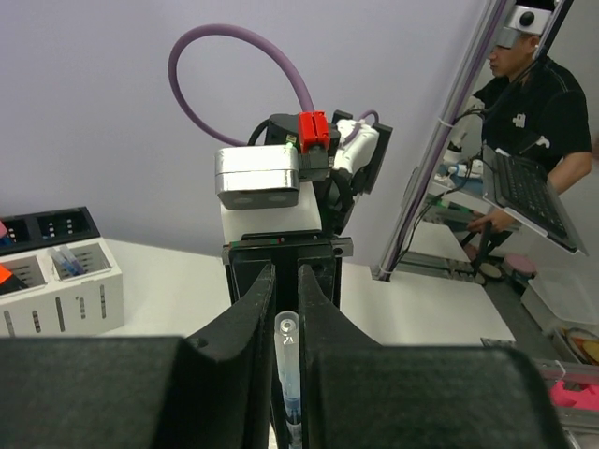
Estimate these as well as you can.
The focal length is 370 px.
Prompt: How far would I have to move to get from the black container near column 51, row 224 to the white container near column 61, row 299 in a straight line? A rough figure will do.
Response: I'd say 8 in.

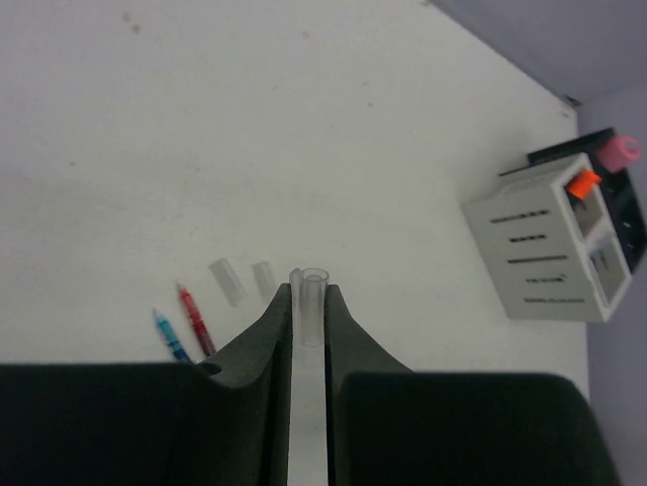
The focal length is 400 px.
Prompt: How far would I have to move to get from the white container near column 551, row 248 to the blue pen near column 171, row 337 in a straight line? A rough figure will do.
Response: I'd say 17 in.

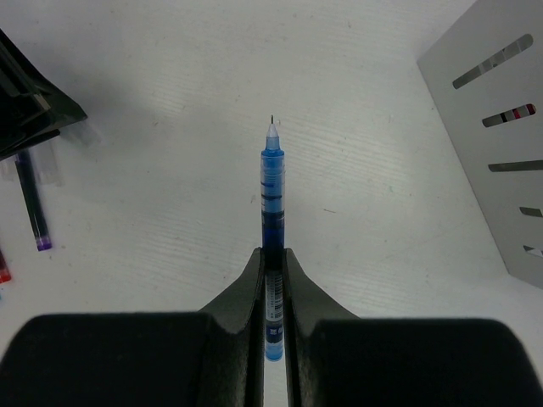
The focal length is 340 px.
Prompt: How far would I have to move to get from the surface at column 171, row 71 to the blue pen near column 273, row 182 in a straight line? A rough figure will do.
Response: I'd say 8 in.

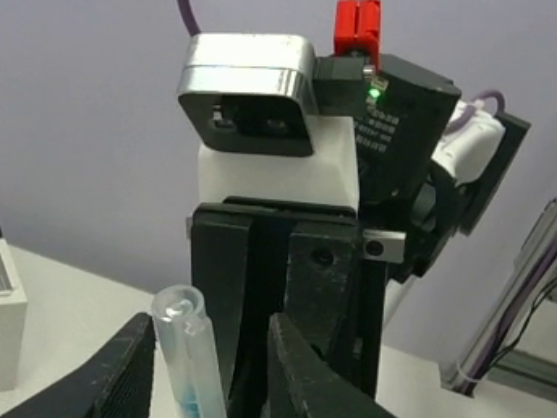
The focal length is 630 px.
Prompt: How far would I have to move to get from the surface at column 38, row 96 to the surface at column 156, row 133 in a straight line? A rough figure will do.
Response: I'd say 7 in.

